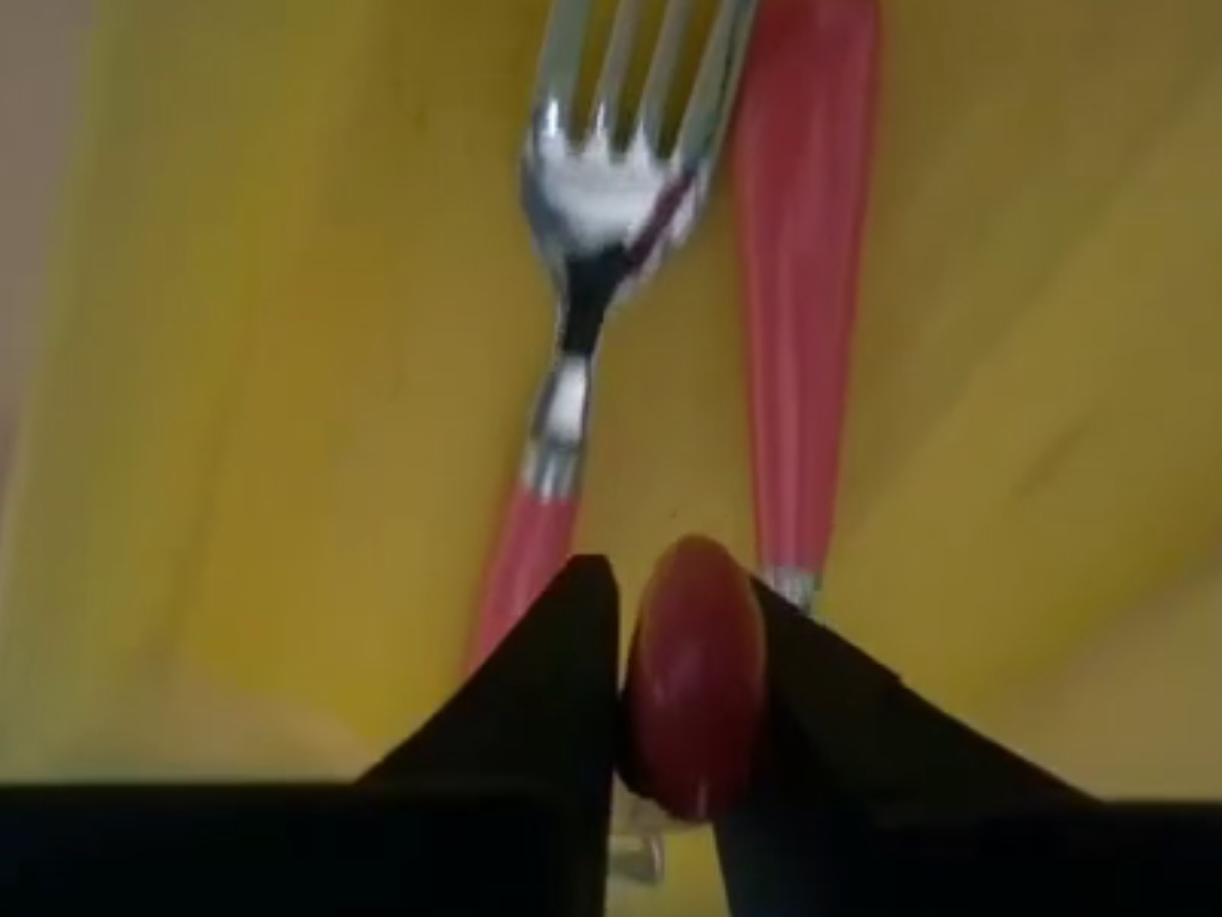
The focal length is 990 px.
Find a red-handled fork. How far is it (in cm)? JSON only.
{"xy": [693, 659], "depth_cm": 7.6}
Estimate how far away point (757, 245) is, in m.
0.140
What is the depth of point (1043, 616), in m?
0.190
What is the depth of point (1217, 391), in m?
0.156
